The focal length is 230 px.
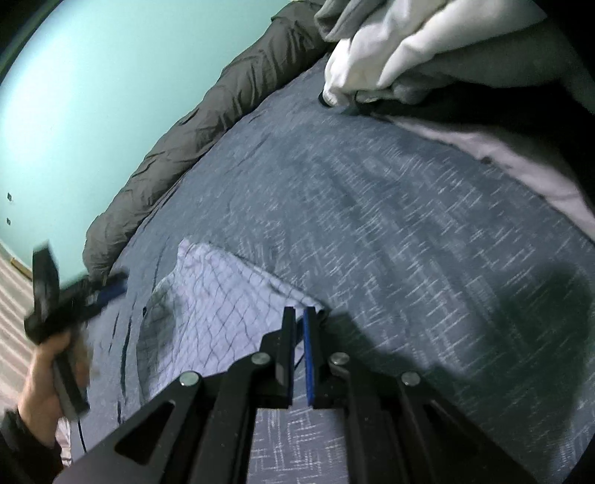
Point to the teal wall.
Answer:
(93, 93)

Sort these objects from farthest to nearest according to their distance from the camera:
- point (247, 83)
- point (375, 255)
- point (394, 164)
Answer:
point (247, 83) → point (394, 164) → point (375, 255)

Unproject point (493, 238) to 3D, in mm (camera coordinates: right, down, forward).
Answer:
(108, -7, 91)

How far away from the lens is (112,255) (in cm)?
93.1

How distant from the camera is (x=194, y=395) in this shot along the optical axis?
55 mm

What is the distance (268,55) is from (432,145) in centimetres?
76.1

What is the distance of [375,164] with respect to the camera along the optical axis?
0.657ft

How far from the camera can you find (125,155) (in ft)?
2.897

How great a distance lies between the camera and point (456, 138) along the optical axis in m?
0.131

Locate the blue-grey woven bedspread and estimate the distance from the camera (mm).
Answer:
(409, 242), 132 mm

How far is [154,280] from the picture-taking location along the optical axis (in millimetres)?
408

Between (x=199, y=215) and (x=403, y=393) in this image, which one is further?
(x=199, y=215)

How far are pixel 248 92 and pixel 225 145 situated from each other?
9.22 inches

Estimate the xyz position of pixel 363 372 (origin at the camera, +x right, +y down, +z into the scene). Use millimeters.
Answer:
(23, 41, 68)

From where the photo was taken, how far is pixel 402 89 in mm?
135

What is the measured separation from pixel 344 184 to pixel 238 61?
0.858 meters

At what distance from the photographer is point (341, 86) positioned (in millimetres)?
217

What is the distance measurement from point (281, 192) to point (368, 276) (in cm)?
17.7

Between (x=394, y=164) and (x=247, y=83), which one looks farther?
(x=247, y=83)
